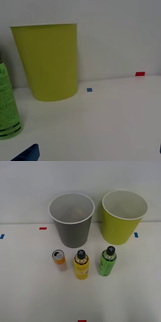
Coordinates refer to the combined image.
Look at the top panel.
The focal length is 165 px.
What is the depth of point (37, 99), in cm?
54.5
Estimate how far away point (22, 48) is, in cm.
46.7
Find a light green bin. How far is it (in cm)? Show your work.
Location: (48, 62)
Endpoints: (43, 25), (47, 101)
Span in pixels = √((47 − 43)² + (101 − 25)²) = 76 px
Physical span ≈ 22.8 cm
Distance from the camera = focal length × physical span ÷ span in pixels = 165 × 22.8 ÷ 76 = 49.5 cm
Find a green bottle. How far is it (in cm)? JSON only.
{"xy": [7, 103], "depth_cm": 33.6}
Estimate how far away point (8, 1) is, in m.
0.532
